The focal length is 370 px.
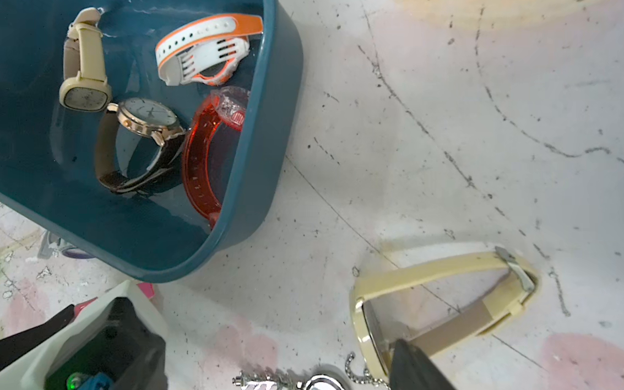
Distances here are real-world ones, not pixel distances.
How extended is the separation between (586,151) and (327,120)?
0.12 m

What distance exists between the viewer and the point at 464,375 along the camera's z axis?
18.9cm

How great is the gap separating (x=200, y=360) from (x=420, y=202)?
0.17 metres

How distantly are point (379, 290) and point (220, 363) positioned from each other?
0.405ft

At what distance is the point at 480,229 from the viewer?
7.29 inches

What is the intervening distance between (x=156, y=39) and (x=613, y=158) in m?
0.27

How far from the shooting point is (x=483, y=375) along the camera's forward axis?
0.608 feet

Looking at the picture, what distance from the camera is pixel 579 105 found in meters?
0.17

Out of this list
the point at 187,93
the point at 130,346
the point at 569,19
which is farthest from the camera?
the point at 187,93

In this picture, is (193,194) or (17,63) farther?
(17,63)

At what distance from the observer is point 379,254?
0.663ft

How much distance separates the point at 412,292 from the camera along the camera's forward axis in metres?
0.20

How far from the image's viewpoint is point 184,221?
23.8 centimetres

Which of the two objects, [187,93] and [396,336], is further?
[187,93]

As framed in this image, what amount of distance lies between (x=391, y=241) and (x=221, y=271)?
0.11 meters

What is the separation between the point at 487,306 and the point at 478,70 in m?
0.10

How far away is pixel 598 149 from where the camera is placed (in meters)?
0.17

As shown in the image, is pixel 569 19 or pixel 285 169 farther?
pixel 285 169

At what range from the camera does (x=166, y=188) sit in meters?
0.25

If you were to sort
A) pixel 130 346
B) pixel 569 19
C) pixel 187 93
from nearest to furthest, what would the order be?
pixel 130 346
pixel 569 19
pixel 187 93

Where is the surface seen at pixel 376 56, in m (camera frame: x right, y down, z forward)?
(0.034, -0.071, 0.202)

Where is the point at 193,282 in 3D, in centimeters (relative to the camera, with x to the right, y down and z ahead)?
(-8.0, 5.3, 24.5)

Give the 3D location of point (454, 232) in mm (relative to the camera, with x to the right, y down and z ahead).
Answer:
(67, 16, 189)
